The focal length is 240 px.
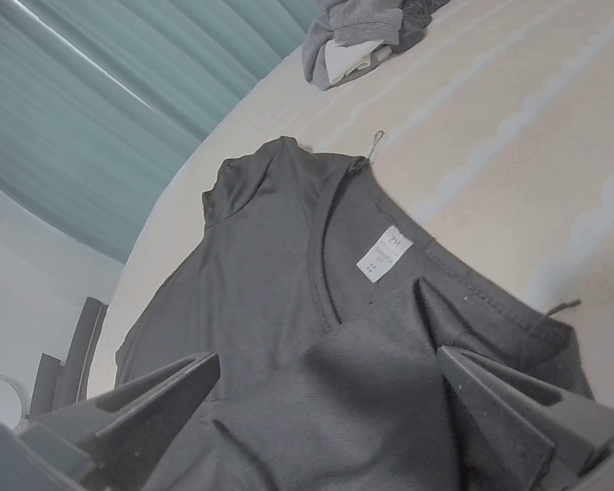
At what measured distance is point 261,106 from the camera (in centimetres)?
60.1

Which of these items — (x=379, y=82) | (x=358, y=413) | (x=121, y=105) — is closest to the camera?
(x=358, y=413)

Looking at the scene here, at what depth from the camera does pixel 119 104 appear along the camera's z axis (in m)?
1.20

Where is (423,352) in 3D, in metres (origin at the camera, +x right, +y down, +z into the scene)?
(0.049, 0.046, 0.090)

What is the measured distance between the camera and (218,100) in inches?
52.87

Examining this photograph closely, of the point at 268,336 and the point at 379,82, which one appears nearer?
the point at 268,336

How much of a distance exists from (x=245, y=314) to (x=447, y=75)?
0.28 m

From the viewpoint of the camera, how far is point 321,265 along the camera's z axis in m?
0.16

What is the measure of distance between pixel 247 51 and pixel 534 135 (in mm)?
1590

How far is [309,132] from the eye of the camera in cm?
28.9

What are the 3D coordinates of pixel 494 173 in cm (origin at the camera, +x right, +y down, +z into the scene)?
(10.7, -4.0, 10.9)

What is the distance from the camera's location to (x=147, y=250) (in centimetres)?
72.3

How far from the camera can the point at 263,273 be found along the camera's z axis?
0.21 meters

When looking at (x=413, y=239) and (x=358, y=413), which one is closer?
(x=358, y=413)

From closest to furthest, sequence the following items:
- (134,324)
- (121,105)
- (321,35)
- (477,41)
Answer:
(477,41) → (321,35) → (134,324) → (121,105)

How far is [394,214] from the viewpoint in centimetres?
14.3

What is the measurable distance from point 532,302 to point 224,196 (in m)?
0.36

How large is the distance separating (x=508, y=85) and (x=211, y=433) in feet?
1.14

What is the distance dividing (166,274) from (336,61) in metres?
0.47

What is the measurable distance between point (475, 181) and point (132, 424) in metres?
0.18

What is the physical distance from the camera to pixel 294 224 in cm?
20.7

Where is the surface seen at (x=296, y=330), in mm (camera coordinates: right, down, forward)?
(-7, 55, 153)
